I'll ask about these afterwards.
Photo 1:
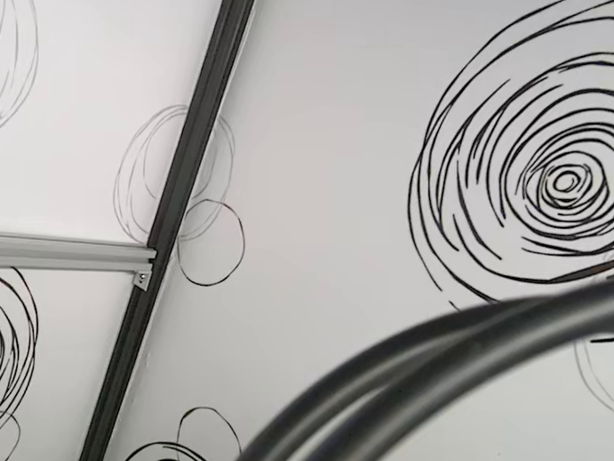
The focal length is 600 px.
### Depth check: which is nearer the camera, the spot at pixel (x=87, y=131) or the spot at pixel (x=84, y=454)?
the spot at pixel (x=87, y=131)

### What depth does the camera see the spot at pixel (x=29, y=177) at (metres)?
0.665m

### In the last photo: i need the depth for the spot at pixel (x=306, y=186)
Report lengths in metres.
0.807m

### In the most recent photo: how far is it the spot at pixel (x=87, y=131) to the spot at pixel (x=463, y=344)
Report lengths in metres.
0.715m

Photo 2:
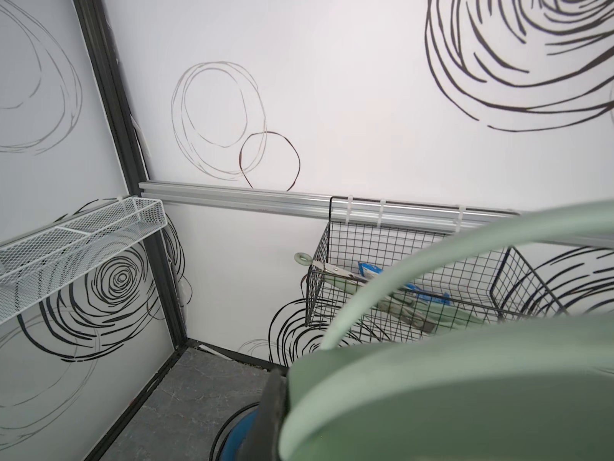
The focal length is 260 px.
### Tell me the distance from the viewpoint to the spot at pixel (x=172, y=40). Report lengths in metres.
0.428m

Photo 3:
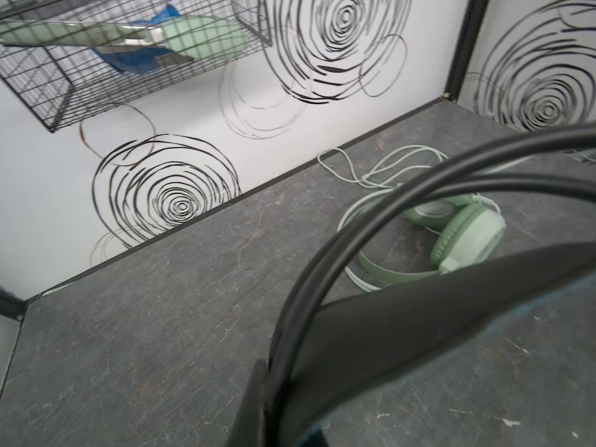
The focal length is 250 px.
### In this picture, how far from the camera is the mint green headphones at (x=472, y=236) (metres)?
0.340m

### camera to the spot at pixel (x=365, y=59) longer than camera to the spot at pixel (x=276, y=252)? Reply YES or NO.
YES

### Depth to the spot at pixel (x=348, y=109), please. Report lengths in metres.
0.622m

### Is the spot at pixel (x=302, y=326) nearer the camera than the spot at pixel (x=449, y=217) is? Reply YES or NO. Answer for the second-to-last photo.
NO

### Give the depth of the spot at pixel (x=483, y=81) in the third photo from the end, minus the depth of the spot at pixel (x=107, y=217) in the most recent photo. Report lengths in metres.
0.206m

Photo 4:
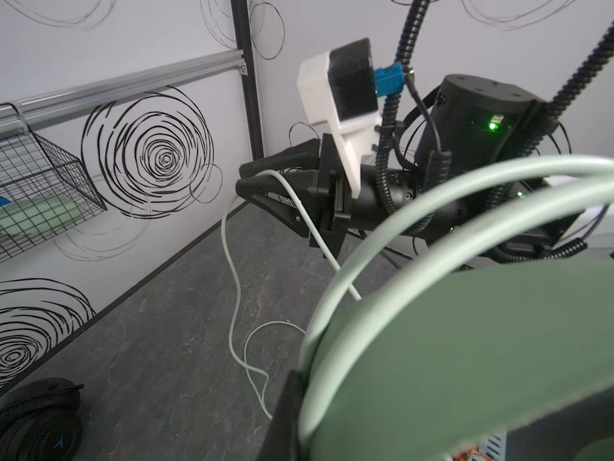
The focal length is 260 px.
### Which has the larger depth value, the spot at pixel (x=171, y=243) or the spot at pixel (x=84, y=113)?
the spot at pixel (x=171, y=243)

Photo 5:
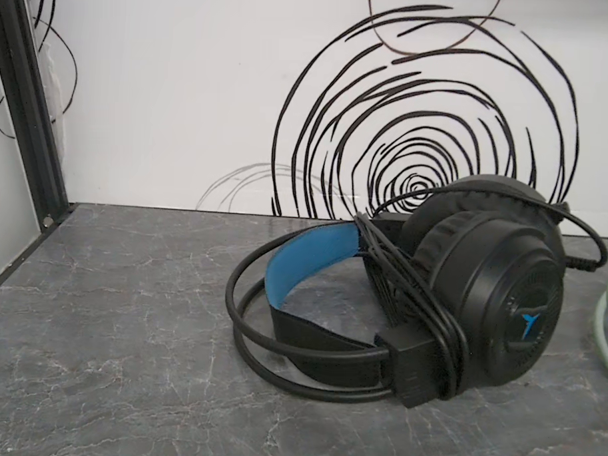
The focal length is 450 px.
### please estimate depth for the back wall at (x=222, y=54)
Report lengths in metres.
0.475m

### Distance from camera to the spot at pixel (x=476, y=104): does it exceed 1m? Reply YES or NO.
NO

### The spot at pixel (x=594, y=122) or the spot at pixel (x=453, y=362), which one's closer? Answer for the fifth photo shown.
the spot at pixel (x=453, y=362)

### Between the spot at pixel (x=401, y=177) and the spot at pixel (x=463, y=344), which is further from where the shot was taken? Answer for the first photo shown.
the spot at pixel (x=401, y=177)

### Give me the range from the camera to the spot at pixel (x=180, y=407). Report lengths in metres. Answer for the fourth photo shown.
0.482m

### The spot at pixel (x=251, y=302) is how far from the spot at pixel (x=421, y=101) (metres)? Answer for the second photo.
0.522m

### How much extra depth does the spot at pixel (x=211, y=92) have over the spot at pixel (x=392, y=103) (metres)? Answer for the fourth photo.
0.551m

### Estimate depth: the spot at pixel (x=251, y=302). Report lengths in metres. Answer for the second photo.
0.635m

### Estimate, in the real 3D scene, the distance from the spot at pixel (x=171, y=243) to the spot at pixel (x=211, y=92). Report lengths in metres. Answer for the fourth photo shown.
0.420m

